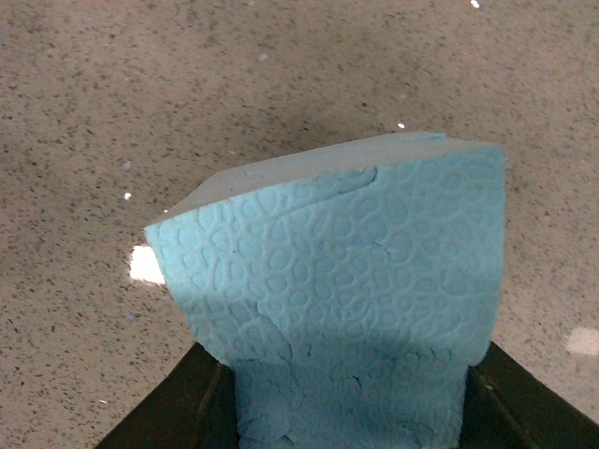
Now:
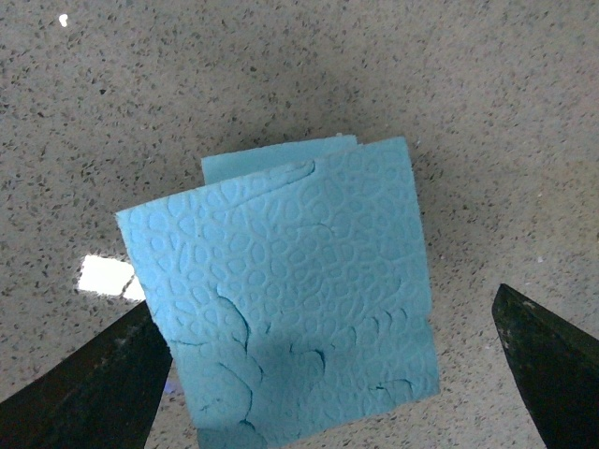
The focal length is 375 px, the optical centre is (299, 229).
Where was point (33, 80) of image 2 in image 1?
[193, 127]
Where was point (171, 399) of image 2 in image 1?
hidden
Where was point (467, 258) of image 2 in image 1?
[548, 258]
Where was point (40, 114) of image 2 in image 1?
[199, 153]
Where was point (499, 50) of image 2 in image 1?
[582, 67]
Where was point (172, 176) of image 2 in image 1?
hidden
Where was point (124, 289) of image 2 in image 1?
hidden
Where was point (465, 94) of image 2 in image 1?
[549, 112]
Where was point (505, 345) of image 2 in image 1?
on the gripper
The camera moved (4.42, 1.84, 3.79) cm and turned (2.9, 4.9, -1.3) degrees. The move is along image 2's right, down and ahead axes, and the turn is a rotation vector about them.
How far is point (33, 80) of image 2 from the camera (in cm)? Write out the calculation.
In image 1: (193, 127)
Lens distortion: small
Corrected for the turn = (193, 127) rotated by (-2.9, -4.9, 1.3) degrees = (161, 142)
Shift in x = 161 - 33 = 128 px
Pixels from centre = 161 - 299 = -138 px
Depth = (focal length * move right - pixels from centre * move ahead) / shift = (375 * 4.42 - (-138) * 3.79) / 128 = (1657.5 - (-523.02)) / 128 = 2180.52 / 128 = 17.0 cm
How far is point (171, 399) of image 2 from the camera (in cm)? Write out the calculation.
In image 1: hidden, so can't triangulate
Estimated depth ≈ 19.0 cm
